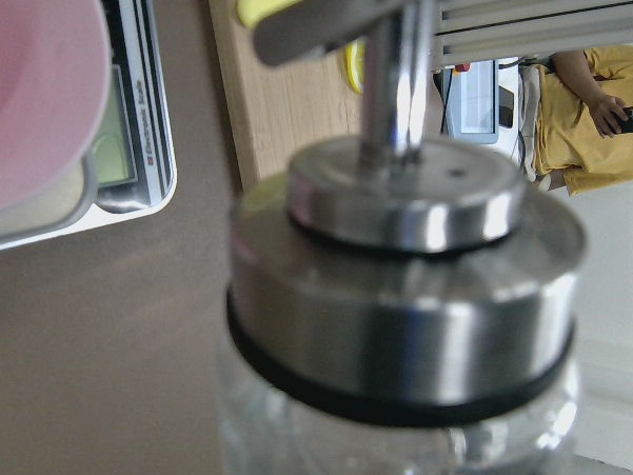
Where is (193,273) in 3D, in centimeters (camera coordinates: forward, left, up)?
(30.2, 7.6, -2.2)

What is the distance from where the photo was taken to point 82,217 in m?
0.21

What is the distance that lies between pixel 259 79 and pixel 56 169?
0.21 meters

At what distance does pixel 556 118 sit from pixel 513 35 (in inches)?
56.05

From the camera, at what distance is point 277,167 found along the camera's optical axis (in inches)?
12.99

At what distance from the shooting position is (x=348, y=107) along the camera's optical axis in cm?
38.8

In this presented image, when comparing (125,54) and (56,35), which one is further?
(125,54)

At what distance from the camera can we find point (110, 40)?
0.23m

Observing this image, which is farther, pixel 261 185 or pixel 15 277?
pixel 261 185

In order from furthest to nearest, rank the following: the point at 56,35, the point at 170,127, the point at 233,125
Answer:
1. the point at 233,125
2. the point at 170,127
3. the point at 56,35

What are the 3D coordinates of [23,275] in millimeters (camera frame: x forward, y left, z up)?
(225, 135, -17)

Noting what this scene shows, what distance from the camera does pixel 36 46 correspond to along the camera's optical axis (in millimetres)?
126

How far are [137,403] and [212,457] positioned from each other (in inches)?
3.08

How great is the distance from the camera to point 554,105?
169.4 cm

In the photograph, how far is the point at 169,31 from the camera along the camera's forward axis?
274 millimetres

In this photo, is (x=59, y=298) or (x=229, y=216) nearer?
(x=59, y=298)

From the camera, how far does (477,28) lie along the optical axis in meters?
0.47

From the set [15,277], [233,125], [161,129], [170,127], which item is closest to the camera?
[15,277]

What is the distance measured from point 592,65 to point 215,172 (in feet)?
6.09

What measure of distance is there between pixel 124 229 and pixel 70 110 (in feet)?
0.49

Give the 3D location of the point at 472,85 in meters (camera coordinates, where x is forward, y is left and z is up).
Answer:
(0.820, -0.264, 0.257)

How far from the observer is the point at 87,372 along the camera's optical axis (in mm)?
254

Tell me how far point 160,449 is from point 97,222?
0.489ft
